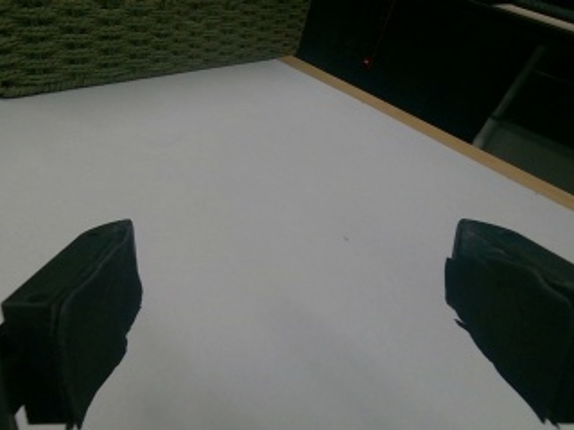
The range from the camera to the point at column 137, row 203 is 226 mm.
The range from the camera to the point at column 373, row 24 is 1799 mm.
The range from the camera to the point at column 246, row 289 is 200 mm.
The range from the camera to the point at column 556, row 339 is 68 mm.
